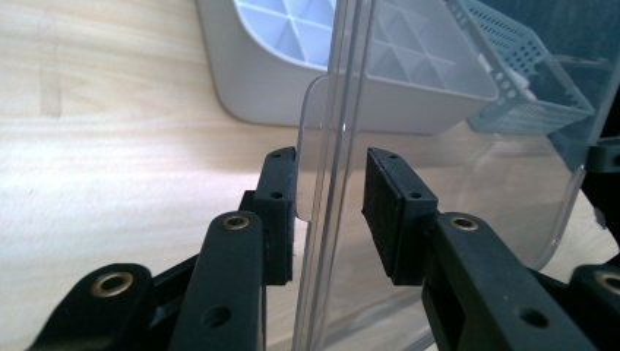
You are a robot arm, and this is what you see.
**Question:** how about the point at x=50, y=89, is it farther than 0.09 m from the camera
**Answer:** yep

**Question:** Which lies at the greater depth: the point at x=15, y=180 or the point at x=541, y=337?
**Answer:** the point at x=15, y=180

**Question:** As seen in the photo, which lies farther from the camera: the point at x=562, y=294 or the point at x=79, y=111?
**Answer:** the point at x=79, y=111

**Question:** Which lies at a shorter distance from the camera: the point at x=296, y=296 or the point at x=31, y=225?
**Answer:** the point at x=31, y=225

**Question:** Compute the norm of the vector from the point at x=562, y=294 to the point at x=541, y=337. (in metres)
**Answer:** 0.024 m

